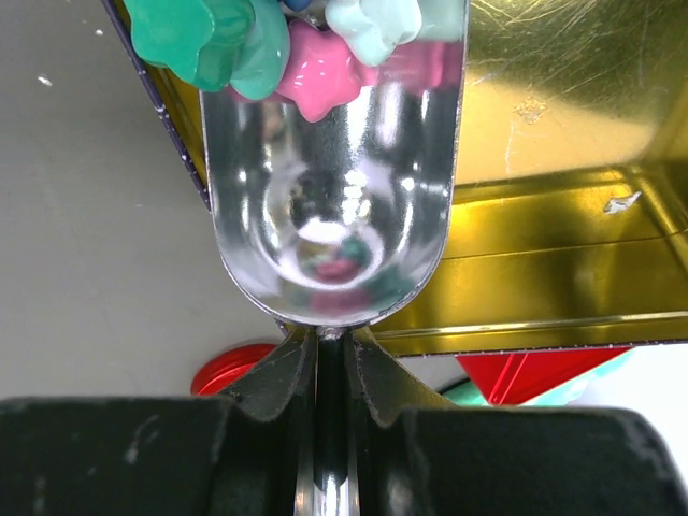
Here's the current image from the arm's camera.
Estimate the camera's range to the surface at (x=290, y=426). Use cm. 6.7 centimeters
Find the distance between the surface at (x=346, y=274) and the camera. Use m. 0.108 meters
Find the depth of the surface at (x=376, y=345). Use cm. 10.7 centimeters
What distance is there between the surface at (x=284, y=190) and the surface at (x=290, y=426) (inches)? 2.2 inches
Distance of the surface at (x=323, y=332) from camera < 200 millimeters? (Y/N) Y
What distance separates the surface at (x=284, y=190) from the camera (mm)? 102 millimeters
